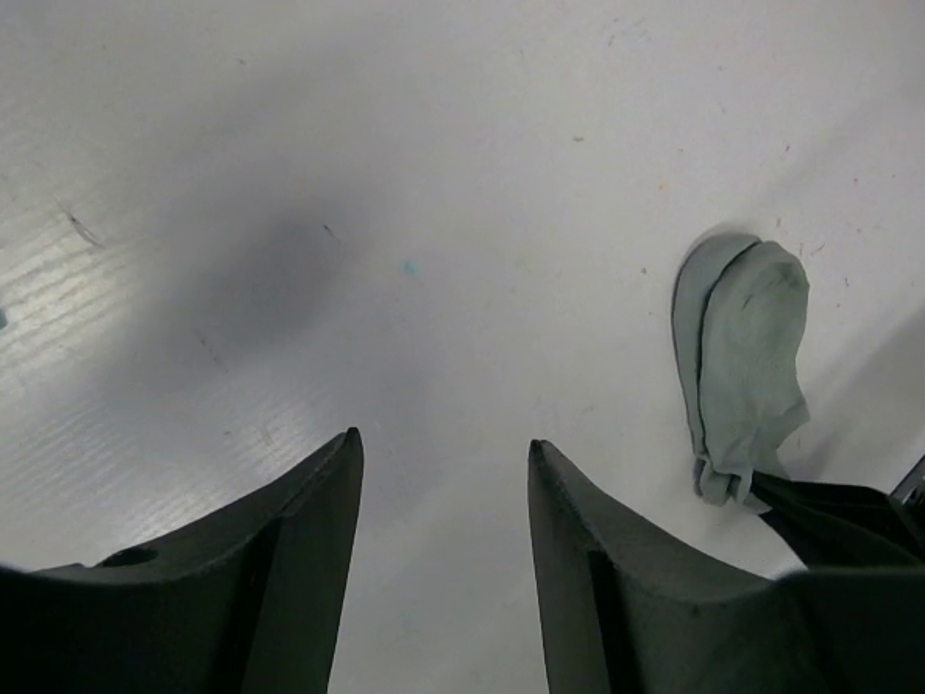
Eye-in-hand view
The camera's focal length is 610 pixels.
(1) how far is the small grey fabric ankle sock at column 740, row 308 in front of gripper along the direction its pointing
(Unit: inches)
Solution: Roughly 6.0 inches
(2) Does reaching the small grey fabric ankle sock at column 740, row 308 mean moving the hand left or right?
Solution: Right
